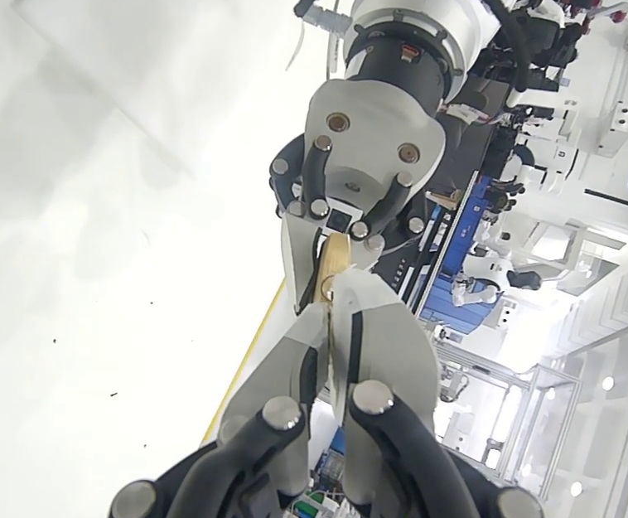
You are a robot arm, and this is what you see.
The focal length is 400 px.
Looking at this photo, is the point at (555,174) or the point at (19,99) farther from where the picture was taken? The point at (555,174), by depth.
Nearer to camera: the point at (523,356), or the point at (7,152)? I'd say the point at (7,152).
What distance separates the point at (459,375) from the camera? It's about 11.0 feet away.
Along the viewing direction, how far away is the point at (121,459)? It's roughly 1.4 feet from the lens.
